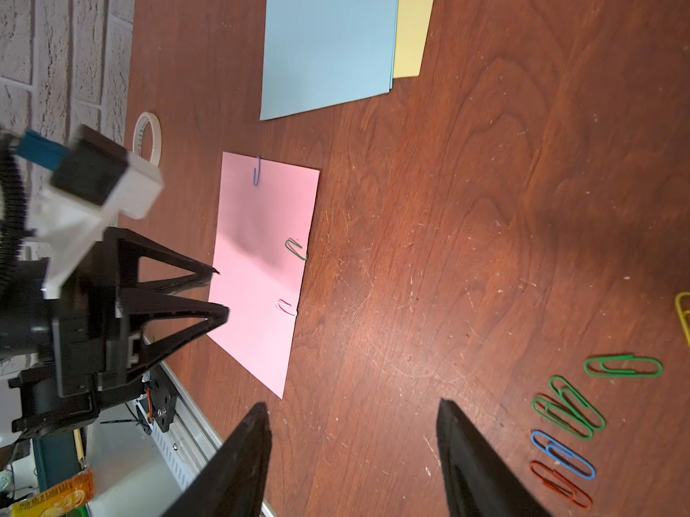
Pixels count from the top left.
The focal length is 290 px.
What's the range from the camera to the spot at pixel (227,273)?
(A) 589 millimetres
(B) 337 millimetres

(B) 337 millimetres

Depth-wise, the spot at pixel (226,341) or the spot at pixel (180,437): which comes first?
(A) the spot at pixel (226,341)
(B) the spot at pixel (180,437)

(A) the spot at pixel (226,341)

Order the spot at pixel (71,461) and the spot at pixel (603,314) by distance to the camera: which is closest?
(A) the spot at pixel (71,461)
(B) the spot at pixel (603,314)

(B) the spot at pixel (603,314)

